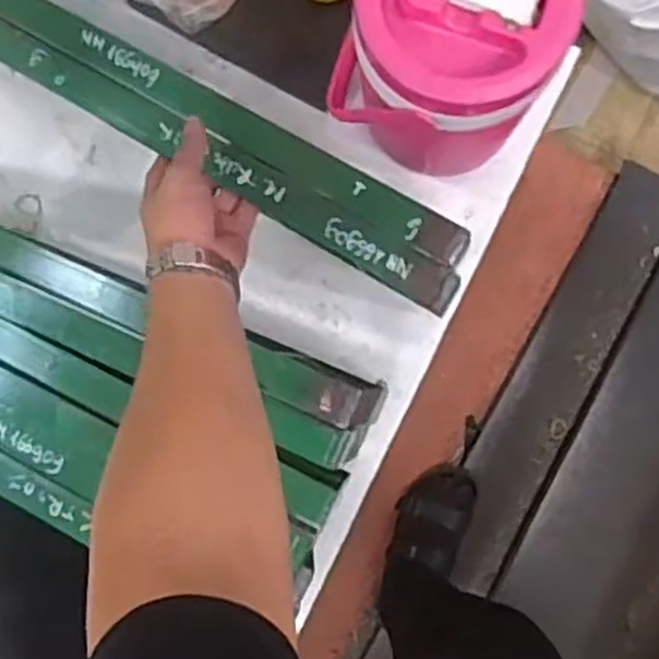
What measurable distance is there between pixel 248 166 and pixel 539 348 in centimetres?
82.9

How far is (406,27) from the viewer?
0.458 m

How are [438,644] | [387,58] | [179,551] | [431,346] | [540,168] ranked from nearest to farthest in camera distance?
[179,551] → [387,58] → [431,346] → [438,644] → [540,168]

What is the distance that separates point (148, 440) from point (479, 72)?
281 mm

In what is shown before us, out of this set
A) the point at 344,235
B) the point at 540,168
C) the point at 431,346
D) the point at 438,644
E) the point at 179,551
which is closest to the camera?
the point at 179,551

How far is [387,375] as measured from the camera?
701mm

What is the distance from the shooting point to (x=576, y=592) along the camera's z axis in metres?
1.241

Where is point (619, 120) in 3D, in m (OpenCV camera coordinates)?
(0.522, -0.377, 1.412)

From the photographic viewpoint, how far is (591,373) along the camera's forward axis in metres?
1.301

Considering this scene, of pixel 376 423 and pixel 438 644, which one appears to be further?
pixel 438 644

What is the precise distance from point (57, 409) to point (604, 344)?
0.940m

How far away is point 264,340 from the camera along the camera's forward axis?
0.711 meters

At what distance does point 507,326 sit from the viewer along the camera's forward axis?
1.310 metres

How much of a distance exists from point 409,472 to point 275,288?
699mm

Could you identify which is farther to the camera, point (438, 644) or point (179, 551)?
point (438, 644)

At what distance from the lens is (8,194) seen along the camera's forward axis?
72.2 cm

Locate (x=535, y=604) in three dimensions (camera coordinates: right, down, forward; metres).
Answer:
(0.323, 0.432, 1.244)

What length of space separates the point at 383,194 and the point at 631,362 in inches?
31.67

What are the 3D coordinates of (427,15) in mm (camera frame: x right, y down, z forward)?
(57, -183, 455)

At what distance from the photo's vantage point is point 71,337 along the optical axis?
2.080ft

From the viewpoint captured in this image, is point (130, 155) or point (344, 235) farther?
point (130, 155)

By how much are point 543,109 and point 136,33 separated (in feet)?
1.219

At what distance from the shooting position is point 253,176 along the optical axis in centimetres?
62.6
